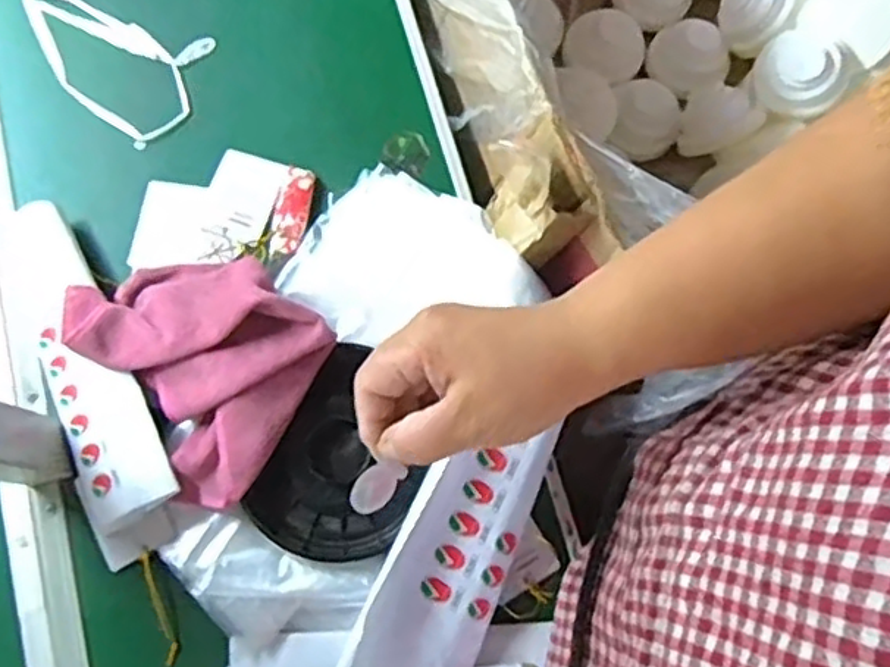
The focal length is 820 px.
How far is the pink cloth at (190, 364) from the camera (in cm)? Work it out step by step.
Endpoints: (72, 286), (238, 504)
Actual span ≈ 18.5 cm
Span in the image = √((238 − 72)² + (504 − 286)²) = 274 px
Depth = focal length × actual span ÷ span in the image = 820 × 18.5 ÷ 274 = 55.4 cm
